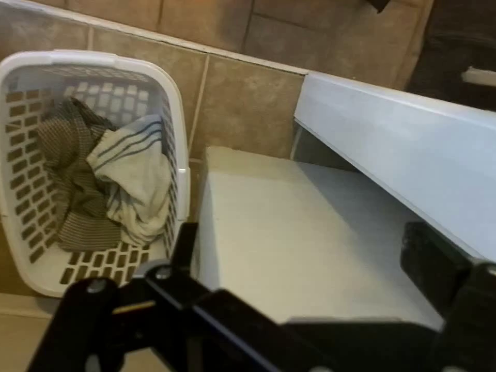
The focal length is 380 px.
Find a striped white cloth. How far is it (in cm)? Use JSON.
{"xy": [127, 160], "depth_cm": 97.9}
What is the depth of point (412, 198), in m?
0.50
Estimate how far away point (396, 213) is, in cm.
87.1
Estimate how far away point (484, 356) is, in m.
0.07
